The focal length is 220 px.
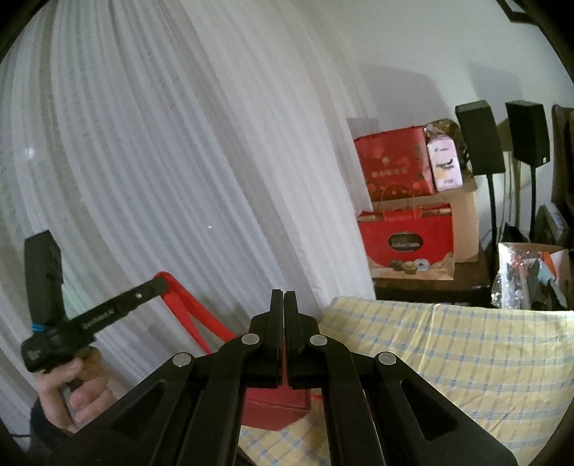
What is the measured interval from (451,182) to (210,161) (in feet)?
2.273

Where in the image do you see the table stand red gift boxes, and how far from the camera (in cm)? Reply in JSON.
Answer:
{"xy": [405, 247], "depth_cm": 61.6}

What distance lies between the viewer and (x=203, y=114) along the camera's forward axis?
371 mm

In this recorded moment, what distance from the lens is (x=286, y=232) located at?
1.479 feet

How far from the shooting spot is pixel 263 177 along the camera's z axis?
1.324ft

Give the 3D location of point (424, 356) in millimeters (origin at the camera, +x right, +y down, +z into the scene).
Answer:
(238, 197, 271)

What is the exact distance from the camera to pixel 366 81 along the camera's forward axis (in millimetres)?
791

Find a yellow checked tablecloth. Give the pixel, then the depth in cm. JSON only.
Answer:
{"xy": [448, 351], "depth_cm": 24.9}

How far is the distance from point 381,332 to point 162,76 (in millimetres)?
678

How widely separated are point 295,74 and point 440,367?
716 mm

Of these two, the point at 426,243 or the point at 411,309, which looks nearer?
the point at 411,309

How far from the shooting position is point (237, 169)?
416 millimetres

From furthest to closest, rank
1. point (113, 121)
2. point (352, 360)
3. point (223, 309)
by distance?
point (223, 309), point (113, 121), point (352, 360)

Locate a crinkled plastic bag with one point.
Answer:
(527, 276)

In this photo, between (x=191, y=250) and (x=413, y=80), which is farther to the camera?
(x=413, y=80)

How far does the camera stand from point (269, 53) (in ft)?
1.320

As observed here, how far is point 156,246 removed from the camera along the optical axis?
42.4cm

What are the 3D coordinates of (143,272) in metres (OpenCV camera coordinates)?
(-0.298, 0.076, 0.408)

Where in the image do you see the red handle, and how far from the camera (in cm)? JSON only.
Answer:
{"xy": [184, 315], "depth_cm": 22.6}

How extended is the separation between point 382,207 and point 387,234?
10.2cm

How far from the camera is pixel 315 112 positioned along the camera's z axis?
1.700 feet
